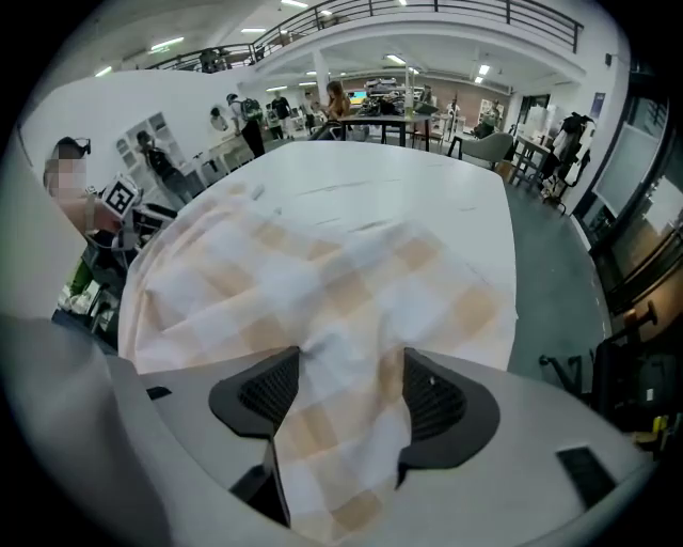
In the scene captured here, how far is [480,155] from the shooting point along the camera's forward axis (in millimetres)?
886

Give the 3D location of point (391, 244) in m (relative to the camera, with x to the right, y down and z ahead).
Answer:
(0.042, -0.028, 0.162)

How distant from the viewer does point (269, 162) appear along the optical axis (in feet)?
1.278

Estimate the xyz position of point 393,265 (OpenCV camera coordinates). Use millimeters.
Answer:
(41, -6, 149)

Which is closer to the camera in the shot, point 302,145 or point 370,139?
point 302,145

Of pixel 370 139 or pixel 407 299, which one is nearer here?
pixel 407 299

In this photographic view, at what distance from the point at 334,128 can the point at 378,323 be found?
2.478 meters

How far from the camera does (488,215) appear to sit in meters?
0.177

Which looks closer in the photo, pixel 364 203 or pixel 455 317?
pixel 455 317

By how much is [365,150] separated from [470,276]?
1.289 ft

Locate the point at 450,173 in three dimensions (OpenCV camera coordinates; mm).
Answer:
(195, -190, 254)

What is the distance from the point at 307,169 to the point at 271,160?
0.659ft

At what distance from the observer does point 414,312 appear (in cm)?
12.1

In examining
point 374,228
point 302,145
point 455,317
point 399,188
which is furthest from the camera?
point 302,145

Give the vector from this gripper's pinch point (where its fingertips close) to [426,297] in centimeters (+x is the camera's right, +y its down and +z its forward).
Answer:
(7.0, -3.1, 1.9)

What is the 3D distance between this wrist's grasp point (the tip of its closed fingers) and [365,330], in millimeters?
24

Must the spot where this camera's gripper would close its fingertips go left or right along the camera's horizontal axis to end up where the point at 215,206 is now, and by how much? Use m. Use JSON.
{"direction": "left", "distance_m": 0.295}

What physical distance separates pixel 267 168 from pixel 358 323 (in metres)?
0.462

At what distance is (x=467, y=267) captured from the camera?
13.7 cm

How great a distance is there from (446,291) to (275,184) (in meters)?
0.347

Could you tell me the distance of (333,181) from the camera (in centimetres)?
26.2

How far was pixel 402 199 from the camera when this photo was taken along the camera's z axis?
0.687 feet

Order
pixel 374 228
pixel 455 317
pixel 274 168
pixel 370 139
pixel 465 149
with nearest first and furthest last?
pixel 455 317, pixel 374 228, pixel 274 168, pixel 465 149, pixel 370 139

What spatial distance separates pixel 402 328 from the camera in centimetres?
11.7

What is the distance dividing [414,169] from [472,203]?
0.134 metres

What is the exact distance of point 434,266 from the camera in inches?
5.59
